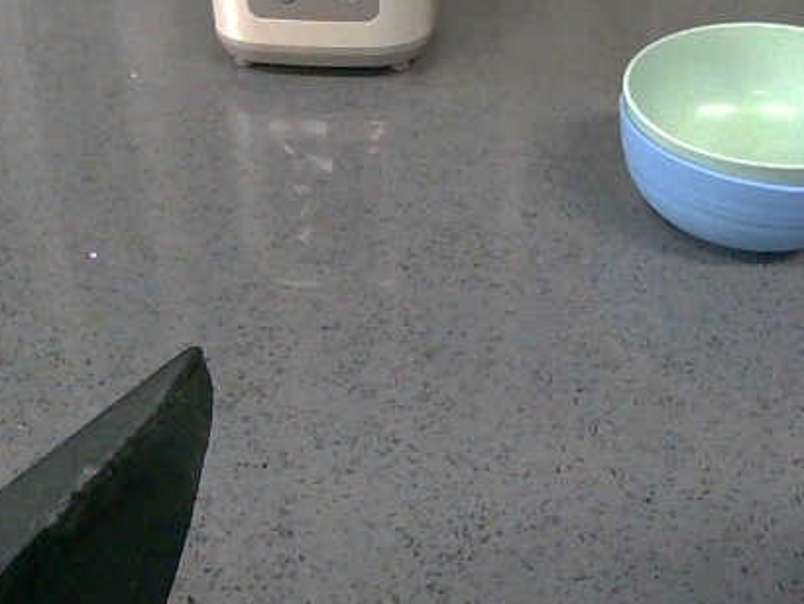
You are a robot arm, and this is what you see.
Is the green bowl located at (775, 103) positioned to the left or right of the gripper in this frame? right
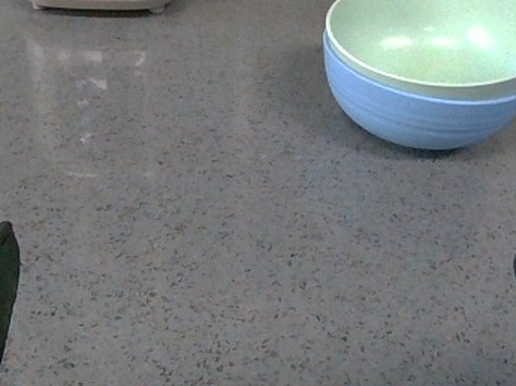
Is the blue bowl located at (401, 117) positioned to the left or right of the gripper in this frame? right
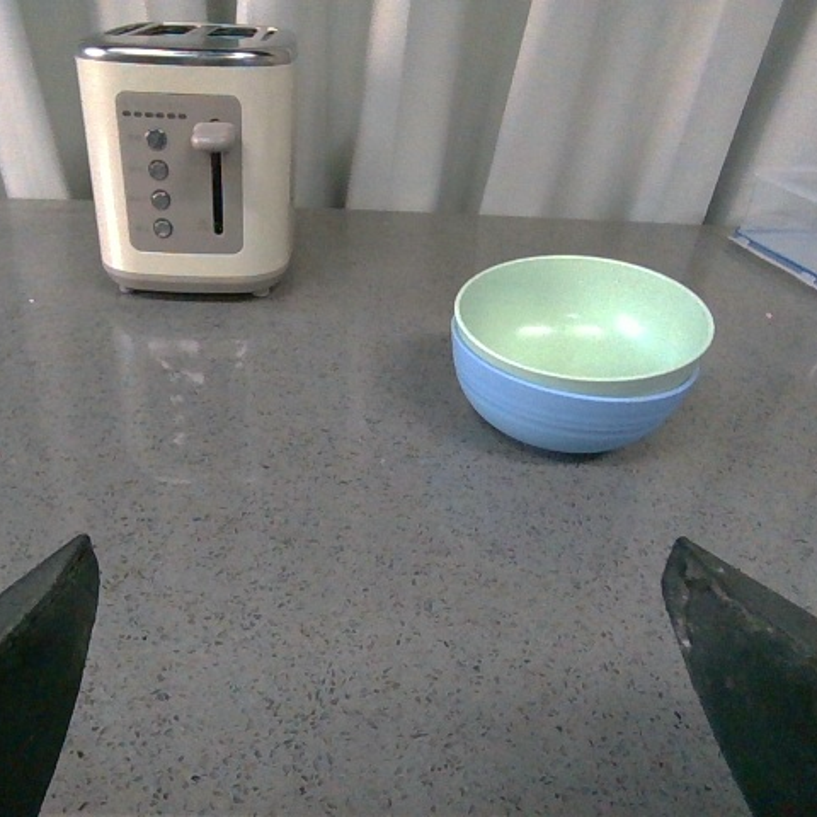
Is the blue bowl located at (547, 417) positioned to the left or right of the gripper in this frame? right
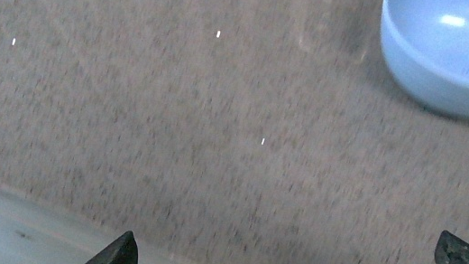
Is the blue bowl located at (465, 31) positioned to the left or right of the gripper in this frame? right
